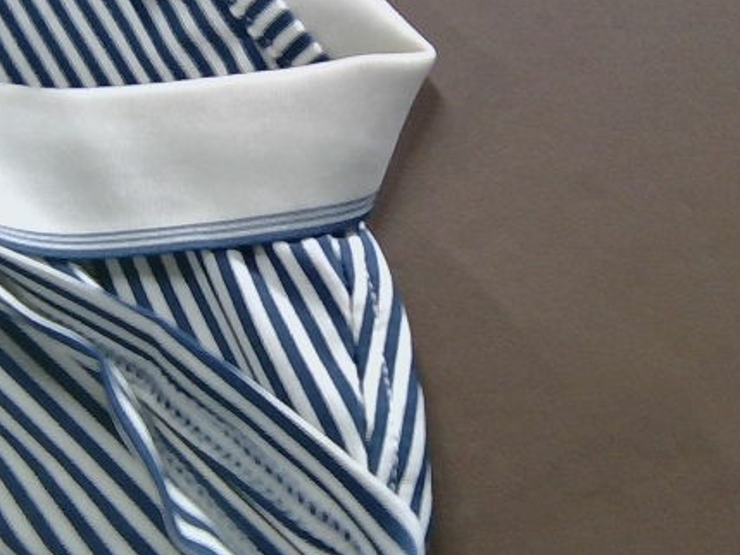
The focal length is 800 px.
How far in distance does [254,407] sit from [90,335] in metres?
0.04

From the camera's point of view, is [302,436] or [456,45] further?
[456,45]

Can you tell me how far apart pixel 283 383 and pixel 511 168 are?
76mm

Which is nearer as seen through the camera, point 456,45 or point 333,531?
point 333,531

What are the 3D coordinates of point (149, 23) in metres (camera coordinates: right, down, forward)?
(-0.056, -0.065, 0.198)

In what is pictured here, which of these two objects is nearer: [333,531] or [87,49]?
[333,531]

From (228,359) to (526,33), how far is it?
4.28 inches

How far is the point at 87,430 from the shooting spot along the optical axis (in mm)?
187

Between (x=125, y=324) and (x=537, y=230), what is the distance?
10.1cm

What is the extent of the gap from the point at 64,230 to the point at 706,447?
0.526 ft

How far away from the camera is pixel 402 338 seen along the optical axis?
0.19m

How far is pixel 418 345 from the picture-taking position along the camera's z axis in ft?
0.64

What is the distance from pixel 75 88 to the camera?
0.634ft

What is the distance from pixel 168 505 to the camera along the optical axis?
178 mm

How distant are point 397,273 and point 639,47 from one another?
0.08m

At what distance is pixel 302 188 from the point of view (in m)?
0.19

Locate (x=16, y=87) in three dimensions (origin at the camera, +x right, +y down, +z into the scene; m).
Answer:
(-0.089, -0.048, 0.193)

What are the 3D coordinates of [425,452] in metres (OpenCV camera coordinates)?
(0.013, 0.041, 0.191)

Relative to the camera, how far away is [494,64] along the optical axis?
19.9cm

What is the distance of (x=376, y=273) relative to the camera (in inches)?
7.62

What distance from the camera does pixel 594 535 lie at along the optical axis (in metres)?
0.19
